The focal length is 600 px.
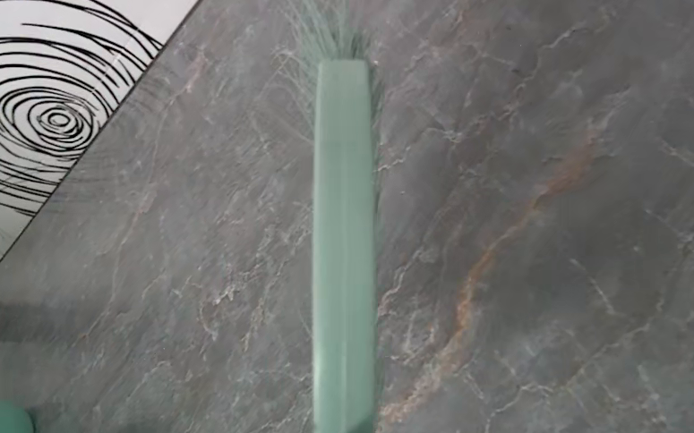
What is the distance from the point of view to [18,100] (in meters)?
0.574

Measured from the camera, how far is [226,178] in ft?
1.243

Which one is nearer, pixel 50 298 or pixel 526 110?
pixel 526 110

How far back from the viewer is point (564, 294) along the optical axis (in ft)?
0.678

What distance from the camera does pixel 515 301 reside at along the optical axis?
220mm

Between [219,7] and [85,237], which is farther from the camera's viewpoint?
[85,237]

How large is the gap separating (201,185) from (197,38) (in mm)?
117

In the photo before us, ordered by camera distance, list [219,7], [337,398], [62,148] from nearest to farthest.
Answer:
[337,398]
[219,7]
[62,148]

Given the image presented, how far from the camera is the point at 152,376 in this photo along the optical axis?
1.298 ft

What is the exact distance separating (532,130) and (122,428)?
1.093 feet

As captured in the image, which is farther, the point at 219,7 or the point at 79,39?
the point at 79,39

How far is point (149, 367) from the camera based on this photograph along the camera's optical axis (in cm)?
40.2

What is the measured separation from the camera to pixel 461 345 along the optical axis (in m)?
0.233

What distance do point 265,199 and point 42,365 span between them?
1.076ft

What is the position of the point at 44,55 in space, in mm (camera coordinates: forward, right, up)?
(536, -276, 137)

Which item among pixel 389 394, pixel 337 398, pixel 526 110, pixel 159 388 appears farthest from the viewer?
pixel 159 388

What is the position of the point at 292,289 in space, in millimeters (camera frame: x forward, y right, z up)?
(311, -29, -35)

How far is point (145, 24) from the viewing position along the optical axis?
522mm

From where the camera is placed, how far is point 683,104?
0.190 m

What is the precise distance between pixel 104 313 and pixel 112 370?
0.048m

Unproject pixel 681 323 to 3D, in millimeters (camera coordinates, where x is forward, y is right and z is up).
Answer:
(180, 98, -29)

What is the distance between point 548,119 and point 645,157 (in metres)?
0.039

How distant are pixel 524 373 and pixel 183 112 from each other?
31.5 centimetres
